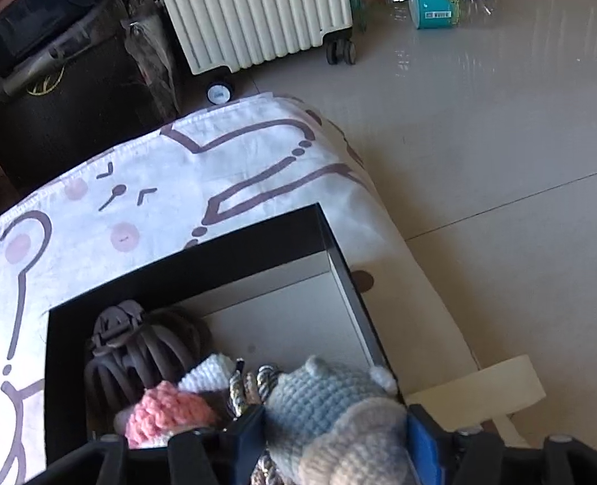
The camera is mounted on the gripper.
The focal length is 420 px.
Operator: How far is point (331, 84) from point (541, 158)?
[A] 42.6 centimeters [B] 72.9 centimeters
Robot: A
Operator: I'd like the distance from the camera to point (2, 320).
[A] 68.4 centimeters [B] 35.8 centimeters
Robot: B
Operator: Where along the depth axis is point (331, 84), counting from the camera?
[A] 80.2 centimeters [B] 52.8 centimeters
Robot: A
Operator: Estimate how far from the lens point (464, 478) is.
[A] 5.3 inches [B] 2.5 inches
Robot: B
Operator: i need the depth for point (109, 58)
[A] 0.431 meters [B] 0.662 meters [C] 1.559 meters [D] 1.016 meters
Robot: B
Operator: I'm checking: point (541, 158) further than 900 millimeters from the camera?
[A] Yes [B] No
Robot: B
